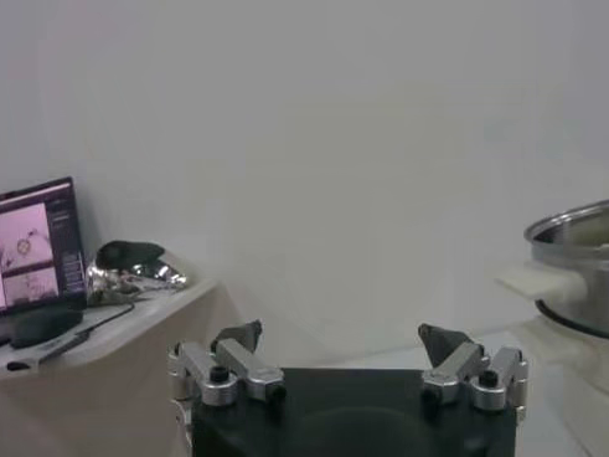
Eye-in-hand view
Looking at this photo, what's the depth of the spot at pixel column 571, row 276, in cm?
About 31.5 cm.
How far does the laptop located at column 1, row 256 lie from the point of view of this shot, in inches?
About 32.7 in.
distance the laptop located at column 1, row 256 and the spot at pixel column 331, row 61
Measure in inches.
About 29.2 in.
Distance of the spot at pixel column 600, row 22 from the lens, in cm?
About 62.7 cm.
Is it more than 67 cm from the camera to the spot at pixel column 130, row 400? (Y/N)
Y.
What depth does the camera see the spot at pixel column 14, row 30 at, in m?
About 0.815 m.
